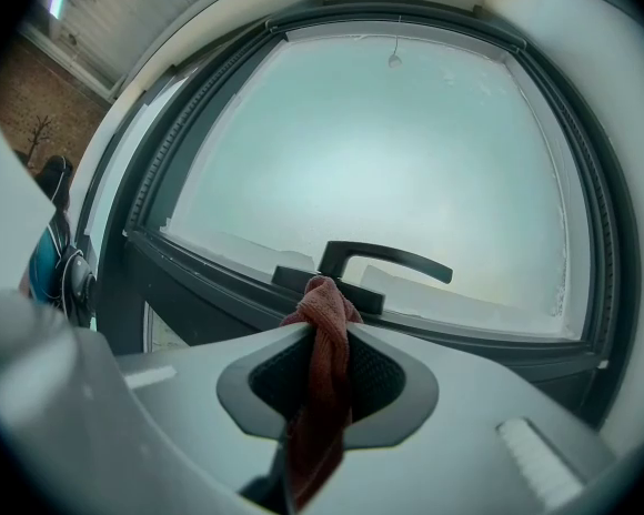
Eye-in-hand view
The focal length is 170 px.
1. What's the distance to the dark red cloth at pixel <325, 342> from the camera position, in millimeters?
91
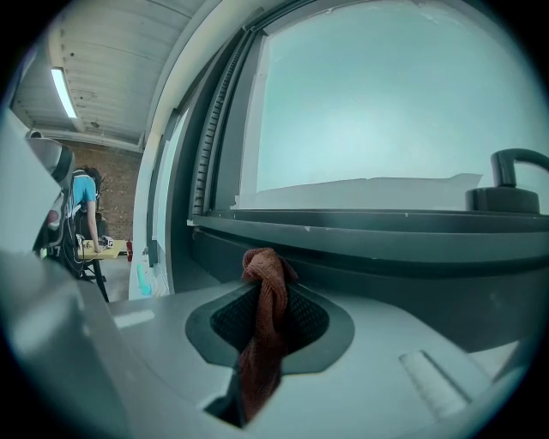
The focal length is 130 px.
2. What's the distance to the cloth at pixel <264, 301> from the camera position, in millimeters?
90
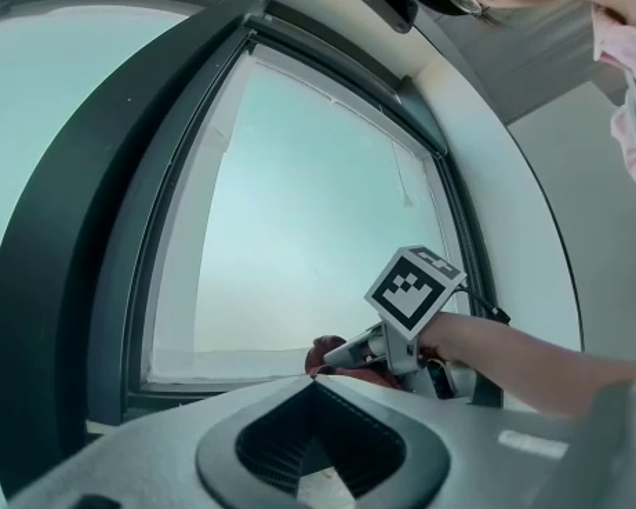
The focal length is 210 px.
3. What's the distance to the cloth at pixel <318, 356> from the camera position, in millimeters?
265
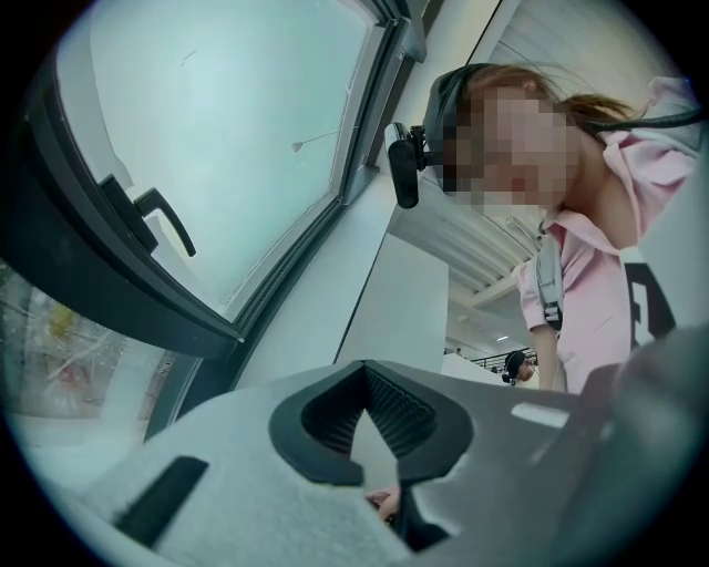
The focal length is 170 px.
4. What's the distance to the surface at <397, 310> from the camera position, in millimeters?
693
